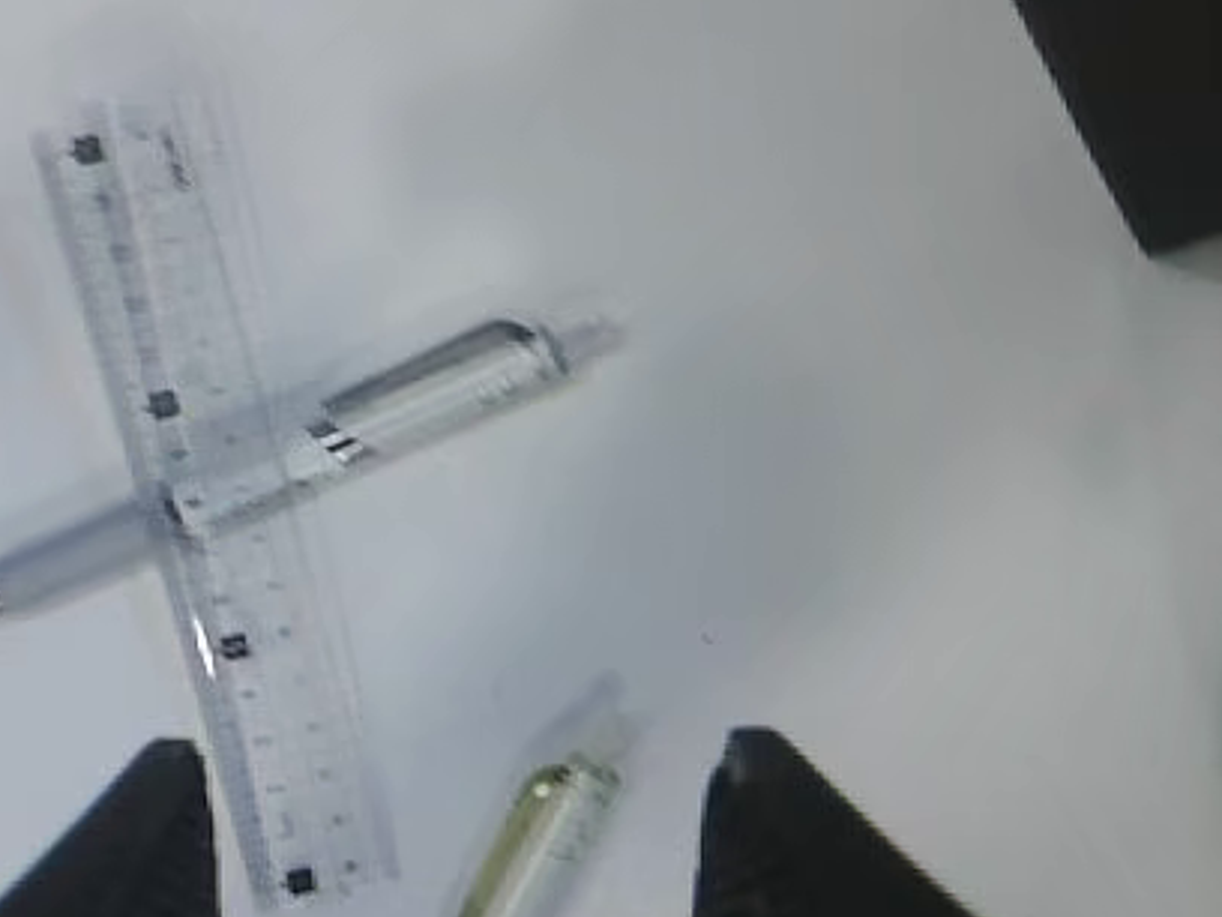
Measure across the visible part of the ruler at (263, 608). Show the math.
Physical size ~ 16.9 cm
Edge pixels: (117, 104), (347, 895)
Apparent size = sqrt((347 - 117)**2 + (895 - 104)**2) = 824 px
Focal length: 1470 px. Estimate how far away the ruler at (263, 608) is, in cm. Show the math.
Distance from the camera = focal length * physical size / apparent size = 1470 * 16.9 / 824 = 30.1 cm
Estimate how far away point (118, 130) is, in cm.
30.2
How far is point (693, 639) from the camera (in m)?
0.30
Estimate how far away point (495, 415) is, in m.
0.30
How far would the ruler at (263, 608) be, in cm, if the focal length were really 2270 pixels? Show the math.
Distance from the camera = focal length * physical size / apparent size = 2270 * 16.9 / 824 = 46.6 cm
